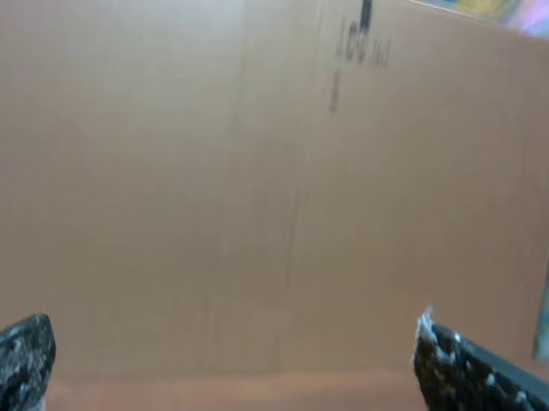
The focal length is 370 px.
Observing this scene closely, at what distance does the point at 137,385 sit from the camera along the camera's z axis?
1.912 ft

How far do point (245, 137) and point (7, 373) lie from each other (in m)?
0.605

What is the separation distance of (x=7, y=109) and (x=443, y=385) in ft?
2.106

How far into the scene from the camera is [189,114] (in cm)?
61.7

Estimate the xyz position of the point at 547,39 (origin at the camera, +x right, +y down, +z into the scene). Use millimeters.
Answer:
(609, -374, 887)

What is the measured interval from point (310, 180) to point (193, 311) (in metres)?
0.320

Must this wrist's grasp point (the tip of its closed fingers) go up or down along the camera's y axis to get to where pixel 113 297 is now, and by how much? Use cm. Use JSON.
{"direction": "down", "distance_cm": 11.9}

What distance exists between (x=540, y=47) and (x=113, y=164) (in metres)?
0.949

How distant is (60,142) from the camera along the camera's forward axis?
0.548 metres

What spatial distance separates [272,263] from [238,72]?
1.143 feet

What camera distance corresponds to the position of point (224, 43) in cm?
63.0

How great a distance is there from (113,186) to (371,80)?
0.520 m

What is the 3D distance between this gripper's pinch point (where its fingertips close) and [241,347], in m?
0.631

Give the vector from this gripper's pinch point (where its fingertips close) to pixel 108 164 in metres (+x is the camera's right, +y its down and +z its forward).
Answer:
(-0.259, -0.100, 0.482)

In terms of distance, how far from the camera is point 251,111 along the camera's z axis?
2.154 feet

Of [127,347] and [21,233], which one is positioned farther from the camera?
[127,347]

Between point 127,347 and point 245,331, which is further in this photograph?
point 245,331

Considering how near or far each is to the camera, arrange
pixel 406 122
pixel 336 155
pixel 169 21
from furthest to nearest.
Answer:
pixel 406 122 > pixel 336 155 > pixel 169 21

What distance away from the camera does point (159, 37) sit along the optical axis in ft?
1.935

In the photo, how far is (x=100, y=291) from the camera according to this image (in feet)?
1.913

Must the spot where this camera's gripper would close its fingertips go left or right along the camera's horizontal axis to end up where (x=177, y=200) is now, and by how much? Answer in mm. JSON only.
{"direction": "left", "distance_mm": 156}

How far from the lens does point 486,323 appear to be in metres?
0.899

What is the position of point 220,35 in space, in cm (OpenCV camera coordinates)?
(-9.3, -28.9, 62.5)

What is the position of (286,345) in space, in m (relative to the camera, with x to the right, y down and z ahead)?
(0.022, 0.268, 0.714)

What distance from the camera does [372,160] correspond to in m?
0.755

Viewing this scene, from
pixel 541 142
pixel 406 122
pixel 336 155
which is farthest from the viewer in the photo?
pixel 541 142
